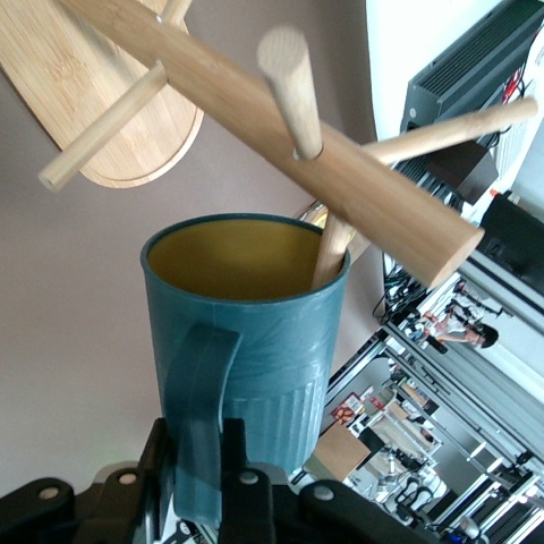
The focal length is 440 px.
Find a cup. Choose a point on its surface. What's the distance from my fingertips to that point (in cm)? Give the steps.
Where the fingertips would meet: pixel (198, 443), depth ≈ 16.4 cm
Cup: pixel (243, 334), depth ≈ 13.5 cm
Ahead = object depth - fingertip depth = 13.5 - 16.4 = -2.9 cm
Right of the fingertips ≈ 1.6 cm
Down from the fingertips ≈ -4.4 cm
Distance = √(ahead² + right² + down²) = √((-2.9)² + 1.6² + (-4.4)²) = 5.5 cm
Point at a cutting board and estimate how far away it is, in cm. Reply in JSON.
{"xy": [69, 73], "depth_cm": 30.7}
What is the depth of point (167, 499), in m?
0.138
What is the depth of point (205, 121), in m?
0.434
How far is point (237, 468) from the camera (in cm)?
12.3
